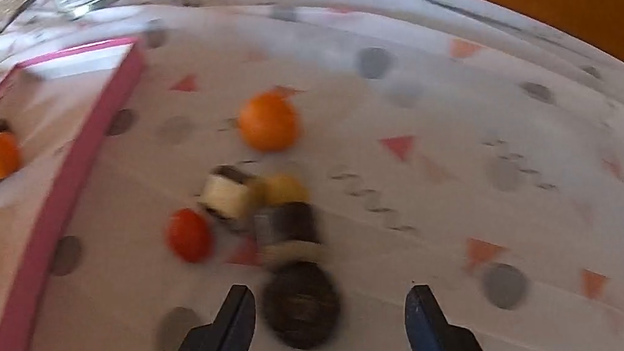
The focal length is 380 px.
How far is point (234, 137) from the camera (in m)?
0.264
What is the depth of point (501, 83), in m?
0.270
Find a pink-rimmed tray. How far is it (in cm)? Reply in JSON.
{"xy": [50, 219], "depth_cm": 19.7}
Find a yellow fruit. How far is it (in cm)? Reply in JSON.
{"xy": [286, 188], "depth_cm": 21.5}
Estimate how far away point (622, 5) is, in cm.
25.6
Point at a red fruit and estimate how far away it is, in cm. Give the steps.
Pixel: (189, 234)
Edge pixels: (182, 261), (199, 211)
Apparent size = sqrt((199 - 182)^2 + (261 - 211)^2) = 53 px
Real size: about 3.0 cm
Distance = focal length * real size / apparent size = 380 * 3.0 / 53 = 21.5 cm
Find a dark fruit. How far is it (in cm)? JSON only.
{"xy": [302, 305], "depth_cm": 17.7}
